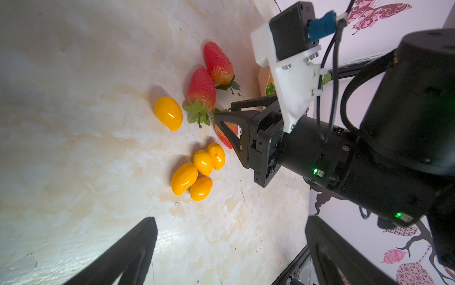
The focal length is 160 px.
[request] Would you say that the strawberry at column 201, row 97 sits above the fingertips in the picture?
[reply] yes
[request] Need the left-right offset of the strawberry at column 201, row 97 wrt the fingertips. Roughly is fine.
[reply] left by 3 centimetres
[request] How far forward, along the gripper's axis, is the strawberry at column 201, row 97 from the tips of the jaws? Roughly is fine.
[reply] 14 centimetres
